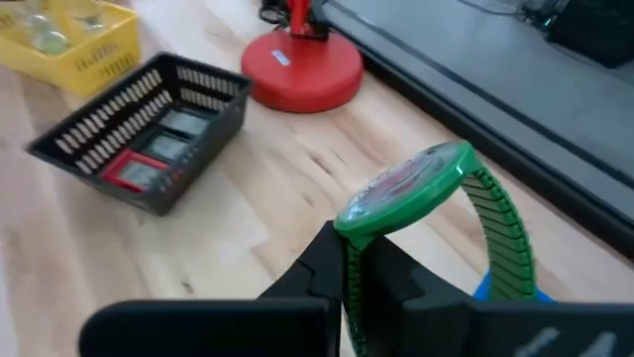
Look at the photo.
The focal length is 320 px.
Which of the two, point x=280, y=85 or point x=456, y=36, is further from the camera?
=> Point x=456, y=36
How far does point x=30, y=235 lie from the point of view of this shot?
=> Roughly 25.7 centimetres
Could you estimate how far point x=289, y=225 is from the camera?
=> Roughly 27.4 centimetres
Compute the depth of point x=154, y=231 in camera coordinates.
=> Roughly 26.4 centimetres
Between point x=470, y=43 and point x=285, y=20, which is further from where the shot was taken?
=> Point x=470, y=43
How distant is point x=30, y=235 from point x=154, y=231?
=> Roughly 9.6 centimetres
